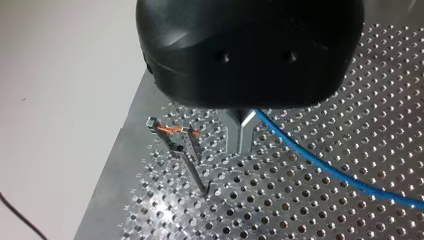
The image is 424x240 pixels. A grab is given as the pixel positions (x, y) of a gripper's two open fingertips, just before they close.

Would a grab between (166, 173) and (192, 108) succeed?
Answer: Yes

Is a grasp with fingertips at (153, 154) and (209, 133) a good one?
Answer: Yes

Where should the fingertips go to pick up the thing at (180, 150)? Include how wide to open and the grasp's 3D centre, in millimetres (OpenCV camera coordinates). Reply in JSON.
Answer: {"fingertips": [[177, 158], [181, 121]], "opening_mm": 35, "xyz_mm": [-30, 8, 250]}

